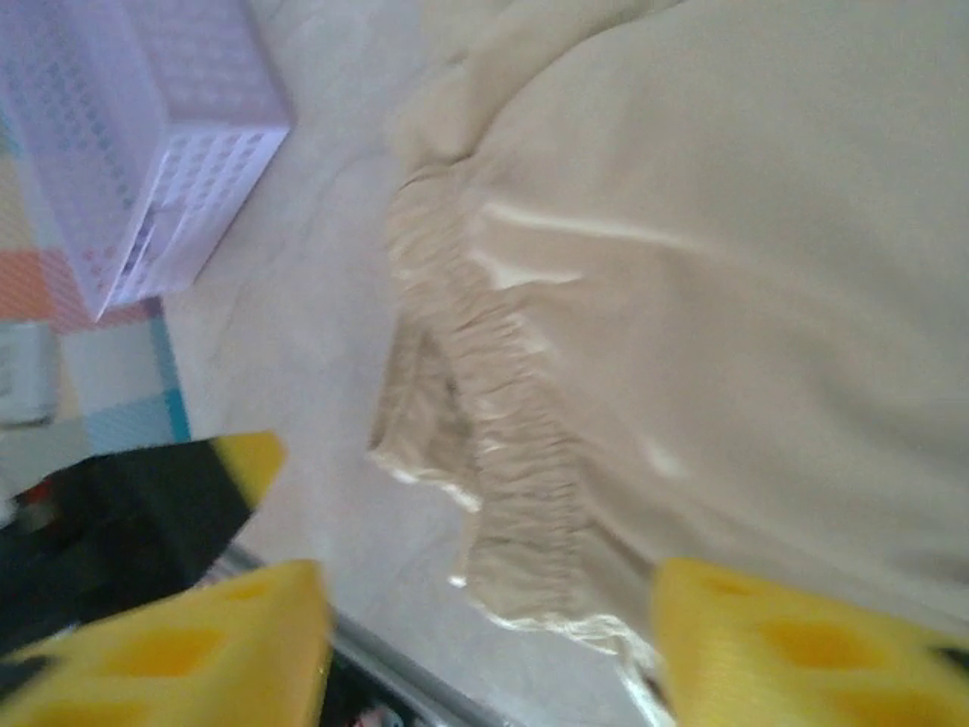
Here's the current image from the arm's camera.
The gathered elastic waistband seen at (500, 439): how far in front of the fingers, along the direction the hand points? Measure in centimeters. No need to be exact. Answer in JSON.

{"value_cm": 14}

